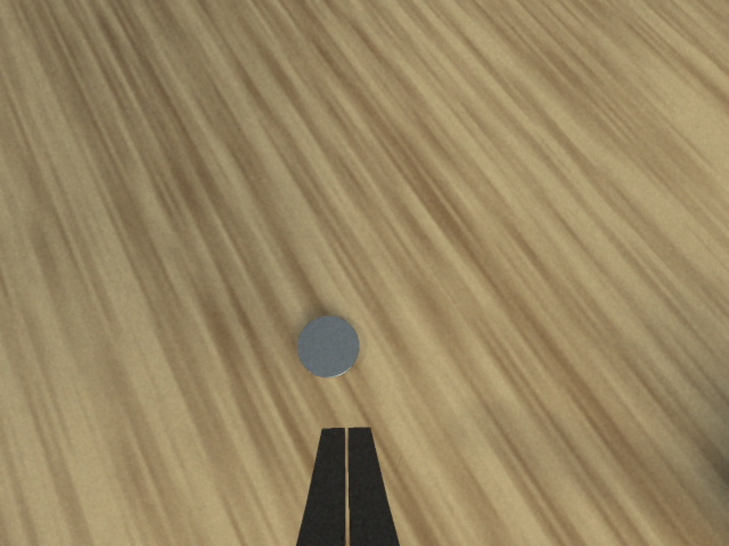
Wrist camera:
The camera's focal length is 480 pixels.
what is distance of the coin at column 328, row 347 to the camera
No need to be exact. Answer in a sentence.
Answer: The depth of the coin at column 328, row 347 is 6 inches.
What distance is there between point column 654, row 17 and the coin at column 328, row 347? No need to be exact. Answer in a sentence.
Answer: The estimated distance from the coin at column 328, row 347 to point column 654, row 17 is 8 inches.
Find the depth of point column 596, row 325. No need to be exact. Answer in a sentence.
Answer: Measured from the camera, point column 596, row 325 is 6 inches away.
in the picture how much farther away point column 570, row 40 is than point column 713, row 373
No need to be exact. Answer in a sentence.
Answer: In this image, point column 570, row 40 is behind point column 713, row 373 by roughly 2 inches.
